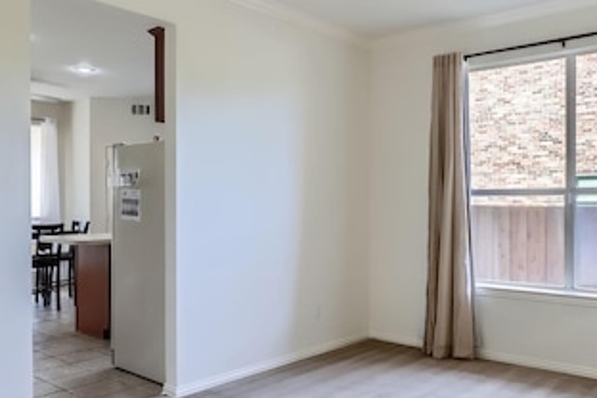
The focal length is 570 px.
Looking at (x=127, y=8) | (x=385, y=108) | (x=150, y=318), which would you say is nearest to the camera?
(x=127, y=8)

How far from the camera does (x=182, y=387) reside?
153 inches

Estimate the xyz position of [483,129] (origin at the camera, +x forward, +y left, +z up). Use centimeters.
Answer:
(464, -156, 59)

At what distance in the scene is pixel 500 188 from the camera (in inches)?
178

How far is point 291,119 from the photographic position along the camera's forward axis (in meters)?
4.69

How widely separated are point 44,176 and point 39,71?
8.51 ft

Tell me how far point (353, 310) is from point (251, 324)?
1.24 metres

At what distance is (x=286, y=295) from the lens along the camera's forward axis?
4.63 metres

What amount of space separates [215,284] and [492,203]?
7.56 ft

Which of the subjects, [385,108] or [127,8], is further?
[385,108]

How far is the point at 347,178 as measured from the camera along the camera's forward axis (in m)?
5.19

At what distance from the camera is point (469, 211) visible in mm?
4556

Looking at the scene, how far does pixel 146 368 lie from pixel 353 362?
5.07ft

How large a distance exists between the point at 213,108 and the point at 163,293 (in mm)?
1338

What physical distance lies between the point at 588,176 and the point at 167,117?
3029 millimetres

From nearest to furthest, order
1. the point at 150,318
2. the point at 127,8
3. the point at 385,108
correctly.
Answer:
the point at 127,8
the point at 150,318
the point at 385,108

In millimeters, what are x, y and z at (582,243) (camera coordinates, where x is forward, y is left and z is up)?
(4048, -2146, -340)

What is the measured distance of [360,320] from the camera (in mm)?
5336

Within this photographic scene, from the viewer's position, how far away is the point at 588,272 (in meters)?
4.02

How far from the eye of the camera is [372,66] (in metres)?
5.40

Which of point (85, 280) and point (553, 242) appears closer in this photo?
point (553, 242)

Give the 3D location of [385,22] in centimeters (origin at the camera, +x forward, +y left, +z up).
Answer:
(481, -76, 150)
